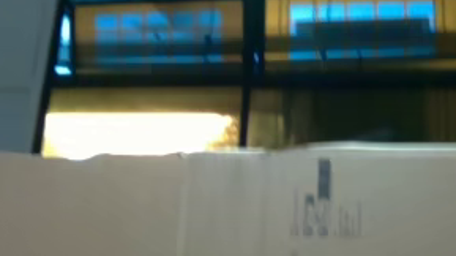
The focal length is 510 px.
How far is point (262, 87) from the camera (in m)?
2.840
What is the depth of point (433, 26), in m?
2.733
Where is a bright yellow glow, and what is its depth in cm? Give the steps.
Location: (82, 135)
Opposite edges: (44, 135), (231, 135)
Apparent size = 231 − 44 = 187 px
Actual size ≈ 111.5 cm
Distance = focal length × actual size ÷ apparent size = 510 × 111.5 ÷ 187 = 304.1 cm
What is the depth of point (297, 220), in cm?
81.7
